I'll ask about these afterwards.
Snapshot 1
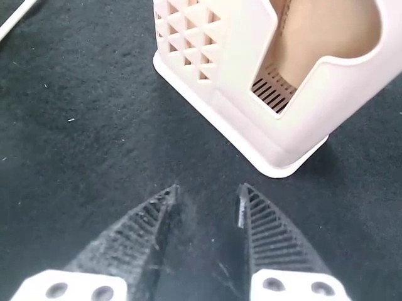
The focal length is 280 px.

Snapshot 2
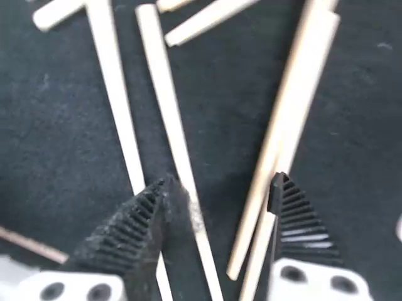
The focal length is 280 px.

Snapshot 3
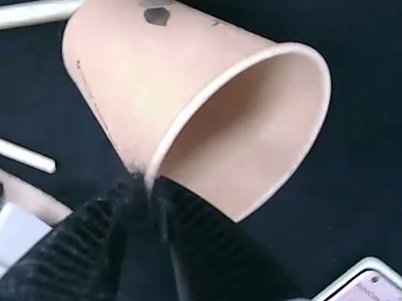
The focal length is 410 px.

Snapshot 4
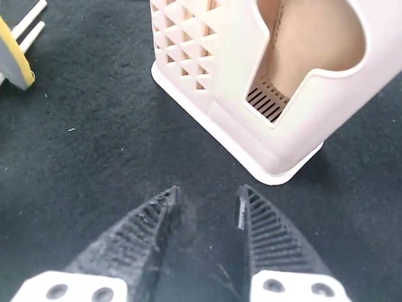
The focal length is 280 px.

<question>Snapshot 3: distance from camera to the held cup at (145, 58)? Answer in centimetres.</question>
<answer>approx. 13.8 cm</answer>
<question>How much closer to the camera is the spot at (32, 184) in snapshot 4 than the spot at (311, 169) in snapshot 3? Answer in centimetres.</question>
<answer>5.7 cm</answer>
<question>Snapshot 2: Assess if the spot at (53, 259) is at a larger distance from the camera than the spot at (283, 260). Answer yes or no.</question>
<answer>yes</answer>
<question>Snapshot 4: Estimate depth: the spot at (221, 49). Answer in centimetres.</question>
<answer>approx. 15.3 cm</answer>
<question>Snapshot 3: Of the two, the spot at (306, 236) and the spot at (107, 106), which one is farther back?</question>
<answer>the spot at (306, 236)</answer>
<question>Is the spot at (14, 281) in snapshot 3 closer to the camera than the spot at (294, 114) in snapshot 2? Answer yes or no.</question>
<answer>yes</answer>
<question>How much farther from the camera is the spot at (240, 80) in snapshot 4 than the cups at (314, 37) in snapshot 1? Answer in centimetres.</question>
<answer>4.2 cm</answer>
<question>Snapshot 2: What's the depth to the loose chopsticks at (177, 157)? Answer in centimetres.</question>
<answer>approx. 12.6 cm</answer>
